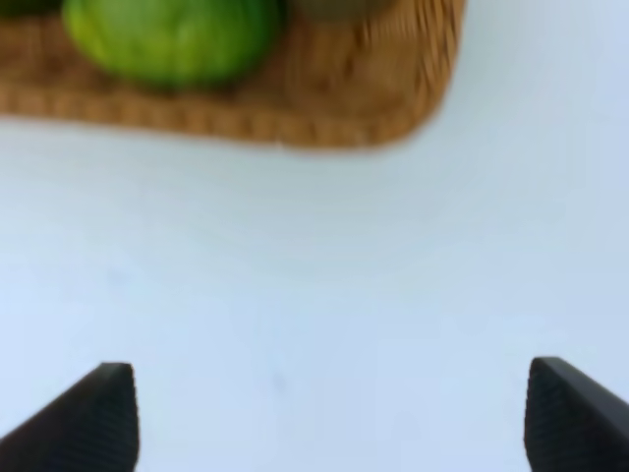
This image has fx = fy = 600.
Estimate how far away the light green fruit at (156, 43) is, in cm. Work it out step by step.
Actual span ≈ 8.4 cm
Endpoints: (74, 43), (270, 43)
Span in pixels = 270 − 74 = 196 px
Depth = focal length × actual span ÷ span in pixels = 600 × 8.4 ÷ 196 = 25.7 cm
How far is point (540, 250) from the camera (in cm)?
33.8
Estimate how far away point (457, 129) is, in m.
0.325
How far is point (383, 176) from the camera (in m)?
0.325
